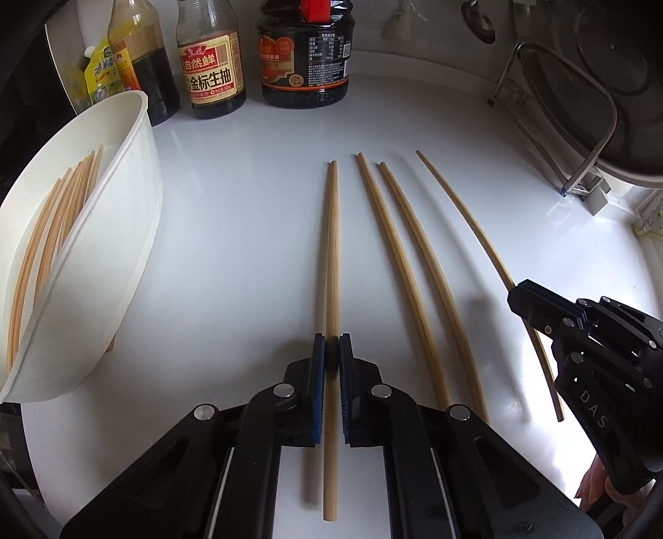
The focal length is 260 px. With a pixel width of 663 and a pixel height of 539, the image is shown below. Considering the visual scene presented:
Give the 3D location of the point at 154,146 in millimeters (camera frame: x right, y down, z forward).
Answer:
(-130, -96, 135)

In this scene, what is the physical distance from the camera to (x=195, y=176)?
182 millimetres

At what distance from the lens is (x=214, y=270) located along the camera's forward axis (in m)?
0.15

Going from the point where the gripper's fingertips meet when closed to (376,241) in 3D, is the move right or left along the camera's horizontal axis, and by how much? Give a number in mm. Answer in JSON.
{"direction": "right", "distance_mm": 29}

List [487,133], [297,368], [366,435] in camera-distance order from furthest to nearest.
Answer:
[487,133]
[297,368]
[366,435]

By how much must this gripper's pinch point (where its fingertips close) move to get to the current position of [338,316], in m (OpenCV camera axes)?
(0.004, -0.013, 0.008)

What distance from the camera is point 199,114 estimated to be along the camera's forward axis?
0.22 meters

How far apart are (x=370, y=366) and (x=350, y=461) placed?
6.3cm

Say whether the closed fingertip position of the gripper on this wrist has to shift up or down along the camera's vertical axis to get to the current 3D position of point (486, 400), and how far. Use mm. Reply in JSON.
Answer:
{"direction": "down", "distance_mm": 41}

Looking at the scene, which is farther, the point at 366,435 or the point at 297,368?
the point at 297,368

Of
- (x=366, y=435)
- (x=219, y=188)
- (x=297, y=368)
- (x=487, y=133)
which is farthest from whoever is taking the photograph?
(x=487, y=133)

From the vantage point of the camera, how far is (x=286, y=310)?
0.14 metres

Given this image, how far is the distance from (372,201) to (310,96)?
14.8 centimetres

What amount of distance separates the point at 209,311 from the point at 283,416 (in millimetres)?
92

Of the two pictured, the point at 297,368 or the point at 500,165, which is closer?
the point at 297,368

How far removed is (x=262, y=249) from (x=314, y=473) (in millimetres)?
135

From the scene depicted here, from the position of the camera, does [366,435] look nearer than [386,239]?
Yes

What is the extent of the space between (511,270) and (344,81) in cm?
25.2

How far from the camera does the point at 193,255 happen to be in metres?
0.15

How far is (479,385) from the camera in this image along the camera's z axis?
0.401 feet

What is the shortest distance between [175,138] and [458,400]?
0.34 m

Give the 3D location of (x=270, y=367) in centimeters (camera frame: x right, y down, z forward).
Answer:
(-3.3, 4.8, 12.7)

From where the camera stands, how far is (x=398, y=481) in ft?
0.14

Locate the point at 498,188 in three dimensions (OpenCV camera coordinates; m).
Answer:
(0.165, -0.087, 0.201)

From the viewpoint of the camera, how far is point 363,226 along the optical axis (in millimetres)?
167

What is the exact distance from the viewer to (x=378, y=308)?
144 millimetres

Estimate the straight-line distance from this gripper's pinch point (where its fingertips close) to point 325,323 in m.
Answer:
0.01
